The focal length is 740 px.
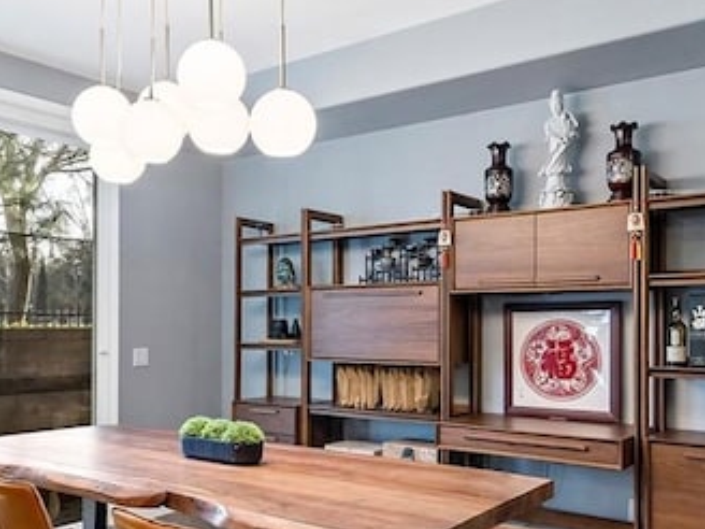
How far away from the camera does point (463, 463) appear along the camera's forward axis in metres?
3.81

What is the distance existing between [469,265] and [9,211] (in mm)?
2526

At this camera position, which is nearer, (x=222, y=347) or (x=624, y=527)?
(x=624, y=527)

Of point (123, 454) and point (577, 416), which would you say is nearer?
point (123, 454)

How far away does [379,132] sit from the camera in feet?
15.1

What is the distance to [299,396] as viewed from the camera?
4.73 meters

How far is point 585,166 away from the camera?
3.88m

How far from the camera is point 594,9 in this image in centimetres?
334

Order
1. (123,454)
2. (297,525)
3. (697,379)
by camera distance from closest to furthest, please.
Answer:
(297,525) < (123,454) < (697,379)

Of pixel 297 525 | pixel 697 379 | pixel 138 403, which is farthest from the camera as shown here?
pixel 138 403

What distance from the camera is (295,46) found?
4106 mm

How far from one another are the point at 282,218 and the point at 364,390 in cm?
142

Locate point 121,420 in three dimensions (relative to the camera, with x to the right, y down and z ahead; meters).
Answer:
(-1.43, 0.97, 4.46)

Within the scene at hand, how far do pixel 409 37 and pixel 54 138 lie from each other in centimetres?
211

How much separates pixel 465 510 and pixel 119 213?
129 inches

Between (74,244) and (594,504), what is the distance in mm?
3240

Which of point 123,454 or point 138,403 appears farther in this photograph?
point 138,403

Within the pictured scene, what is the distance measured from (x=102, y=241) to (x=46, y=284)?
0.47m

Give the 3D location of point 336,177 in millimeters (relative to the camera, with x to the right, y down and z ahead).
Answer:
(-111, -550, 4782)

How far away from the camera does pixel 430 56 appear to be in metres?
3.80

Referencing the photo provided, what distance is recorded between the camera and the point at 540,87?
3849mm

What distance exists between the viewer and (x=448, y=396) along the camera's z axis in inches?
148

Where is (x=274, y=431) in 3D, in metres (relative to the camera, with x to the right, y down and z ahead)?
(-0.48, 1.02, 4.44)
